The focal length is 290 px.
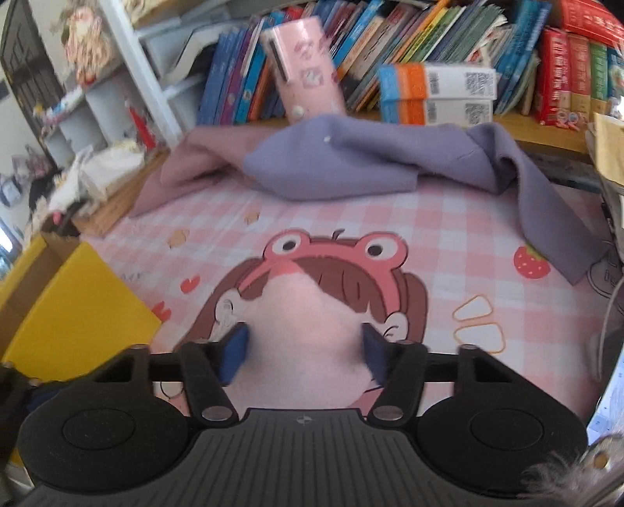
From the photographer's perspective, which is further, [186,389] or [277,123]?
[277,123]

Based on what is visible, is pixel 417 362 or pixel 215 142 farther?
pixel 215 142

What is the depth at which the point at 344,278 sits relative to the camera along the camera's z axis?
0.247 metres

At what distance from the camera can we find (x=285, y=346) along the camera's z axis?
4.97 inches

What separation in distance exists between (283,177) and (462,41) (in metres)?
0.301

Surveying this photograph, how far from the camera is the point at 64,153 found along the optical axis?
41.97 inches

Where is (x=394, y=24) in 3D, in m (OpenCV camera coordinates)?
(0.124, -0.316, 0.281)

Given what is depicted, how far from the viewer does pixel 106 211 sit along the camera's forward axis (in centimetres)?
46.2

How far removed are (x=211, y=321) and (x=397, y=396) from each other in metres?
0.221

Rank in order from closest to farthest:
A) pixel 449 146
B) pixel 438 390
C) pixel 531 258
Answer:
pixel 438 390
pixel 531 258
pixel 449 146

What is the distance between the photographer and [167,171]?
1.351ft

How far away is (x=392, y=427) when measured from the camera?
2.05 inches

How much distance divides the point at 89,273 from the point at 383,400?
9.30 inches

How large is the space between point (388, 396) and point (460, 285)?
17.8 centimetres

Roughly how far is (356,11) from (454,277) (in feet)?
1.179

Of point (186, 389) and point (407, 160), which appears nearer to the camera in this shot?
point (186, 389)

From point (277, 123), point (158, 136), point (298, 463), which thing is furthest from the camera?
point (158, 136)

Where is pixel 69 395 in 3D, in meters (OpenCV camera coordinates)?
(-0.058, 0.034, 0.049)

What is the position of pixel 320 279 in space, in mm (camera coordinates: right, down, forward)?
(16, 17, 253)

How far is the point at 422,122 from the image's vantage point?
318 millimetres

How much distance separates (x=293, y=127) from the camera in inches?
12.53

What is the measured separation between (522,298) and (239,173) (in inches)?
15.04

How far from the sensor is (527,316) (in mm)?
167
